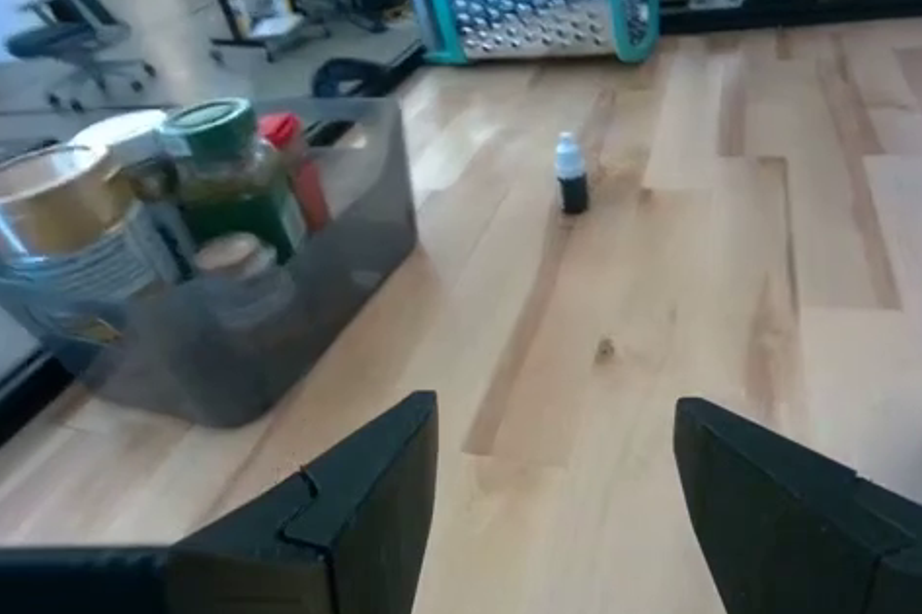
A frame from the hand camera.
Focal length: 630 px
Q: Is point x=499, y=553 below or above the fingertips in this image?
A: below
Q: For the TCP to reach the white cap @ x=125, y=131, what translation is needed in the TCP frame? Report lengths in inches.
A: left 7.5 inches, then up 1.3 inches, then forward 8.5 inches
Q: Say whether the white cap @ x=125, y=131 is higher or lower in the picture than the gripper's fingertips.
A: higher
